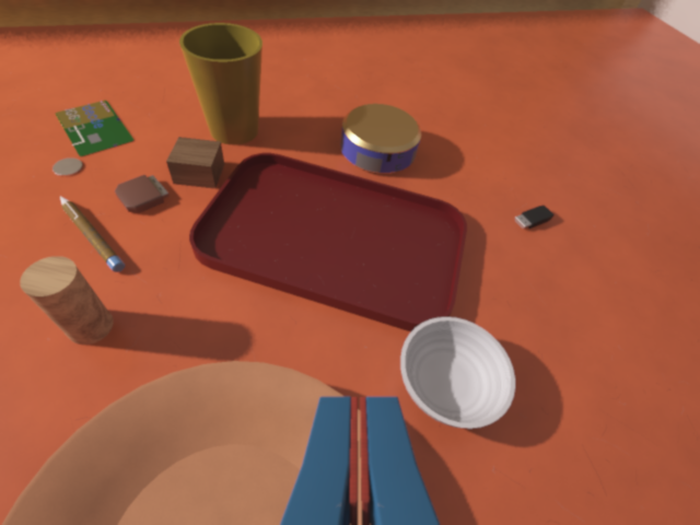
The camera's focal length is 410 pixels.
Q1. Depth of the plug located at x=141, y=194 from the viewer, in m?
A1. 0.371 m

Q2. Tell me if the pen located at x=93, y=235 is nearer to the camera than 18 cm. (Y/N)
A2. N

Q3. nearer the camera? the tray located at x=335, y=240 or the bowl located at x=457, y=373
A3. the bowl

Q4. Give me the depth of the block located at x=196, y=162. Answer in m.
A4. 0.379 m

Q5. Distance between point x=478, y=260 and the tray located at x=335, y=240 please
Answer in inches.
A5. 5.3 in

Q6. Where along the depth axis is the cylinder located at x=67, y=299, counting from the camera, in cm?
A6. 25.2 cm

